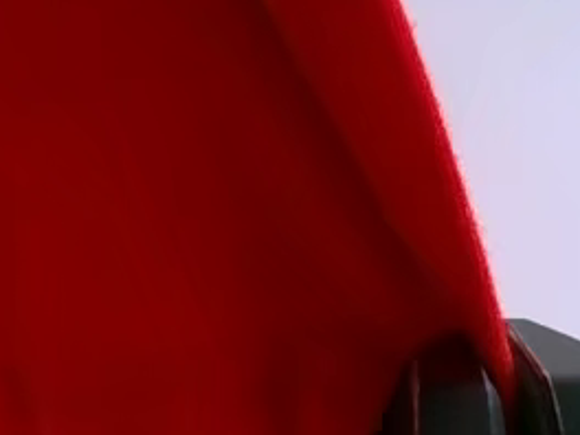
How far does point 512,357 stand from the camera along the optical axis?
7.4 cm

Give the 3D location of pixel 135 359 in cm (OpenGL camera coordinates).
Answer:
(-1.9, -1.8, -10.7)

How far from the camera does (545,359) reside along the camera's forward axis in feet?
0.23

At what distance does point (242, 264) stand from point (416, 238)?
1.10 inches

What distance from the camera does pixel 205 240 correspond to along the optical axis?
0.10 metres

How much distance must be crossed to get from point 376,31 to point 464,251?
0.065ft

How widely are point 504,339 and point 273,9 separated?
0.04 m

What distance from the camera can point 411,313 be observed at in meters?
0.08

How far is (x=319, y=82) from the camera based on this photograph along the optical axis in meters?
0.08

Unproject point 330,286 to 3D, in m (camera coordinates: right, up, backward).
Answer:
(0.004, -0.007, -0.092)

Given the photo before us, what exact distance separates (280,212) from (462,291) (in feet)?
0.09

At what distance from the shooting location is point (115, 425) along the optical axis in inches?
4.34

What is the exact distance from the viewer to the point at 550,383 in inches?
2.70

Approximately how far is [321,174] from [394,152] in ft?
0.05

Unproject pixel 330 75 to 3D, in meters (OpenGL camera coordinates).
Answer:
(0.004, 0.012, -0.078)

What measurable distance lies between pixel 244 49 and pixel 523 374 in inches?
1.69

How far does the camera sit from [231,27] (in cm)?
9.0

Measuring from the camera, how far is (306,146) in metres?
0.09
